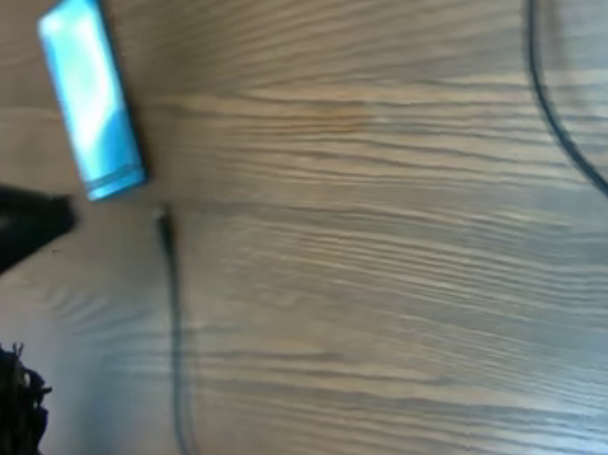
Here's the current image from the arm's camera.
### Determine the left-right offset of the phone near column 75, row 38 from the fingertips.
left by 21.1 cm

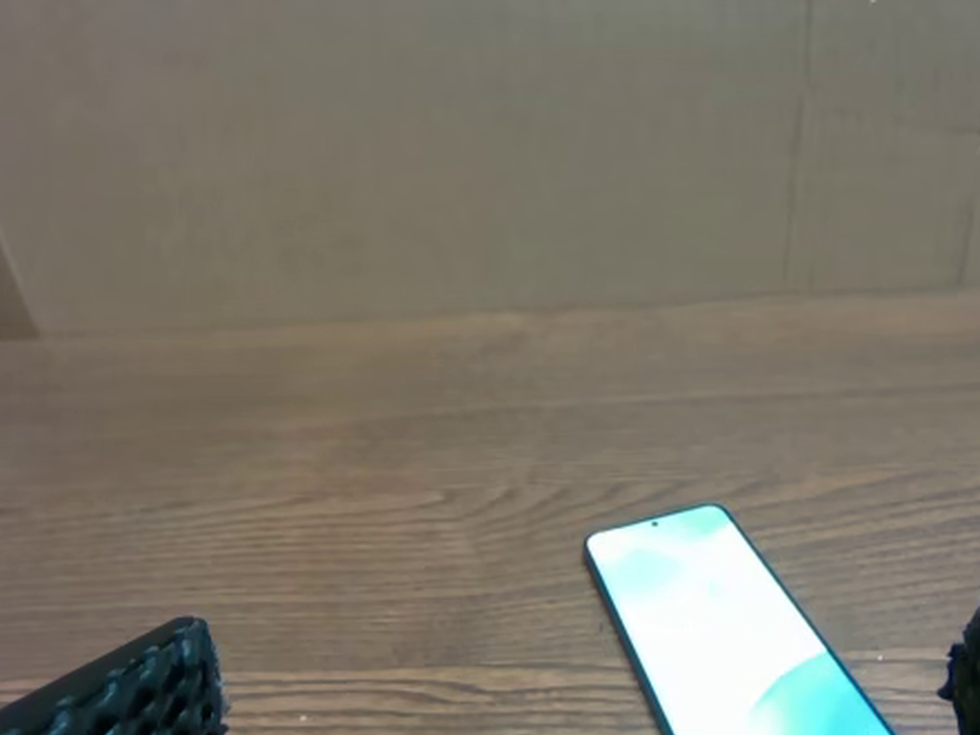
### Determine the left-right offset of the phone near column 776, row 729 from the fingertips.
right by 7.5 cm

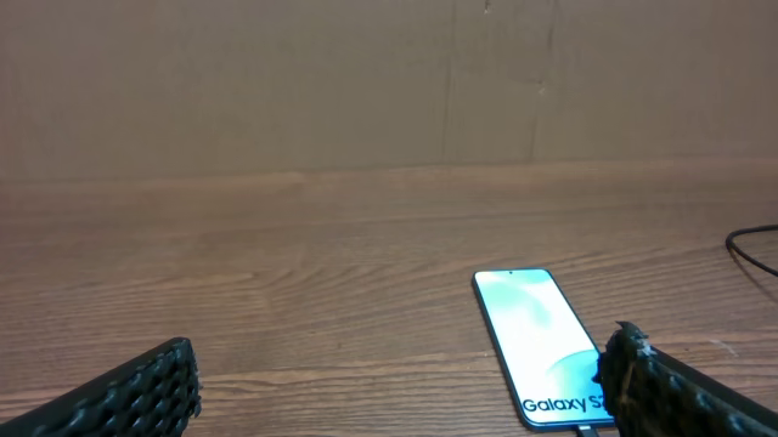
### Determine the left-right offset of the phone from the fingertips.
right by 11.9 cm

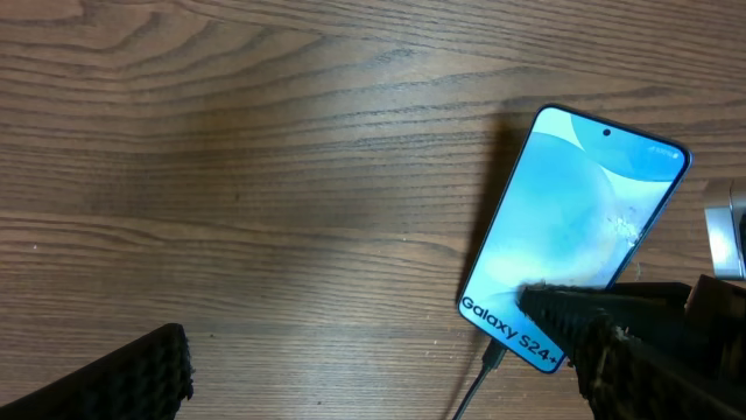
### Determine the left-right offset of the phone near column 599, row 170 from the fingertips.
right by 11.7 cm

